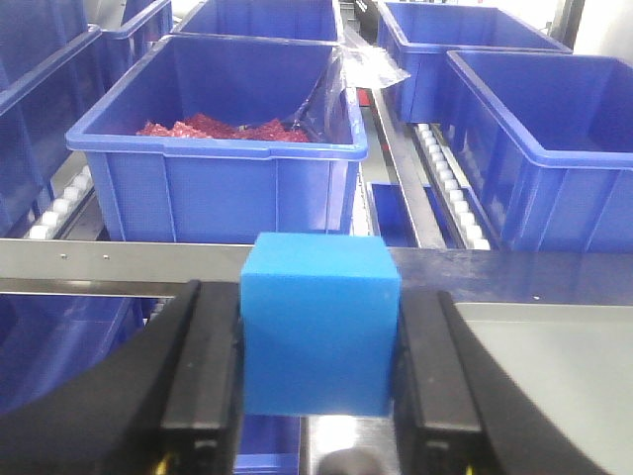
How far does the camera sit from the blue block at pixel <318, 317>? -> 4.1 in
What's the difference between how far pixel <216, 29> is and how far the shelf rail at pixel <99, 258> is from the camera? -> 24.9 in
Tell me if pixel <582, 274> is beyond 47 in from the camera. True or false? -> False
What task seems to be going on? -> Moving a held block near storage bins.
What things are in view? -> A dark gripper, a bright blue block, several blue bins, metal rails with white rollers, some clear plastic and some red items in a bin.
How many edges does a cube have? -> A cube has twelve edges.
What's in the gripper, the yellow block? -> The block is blue, not yellow.
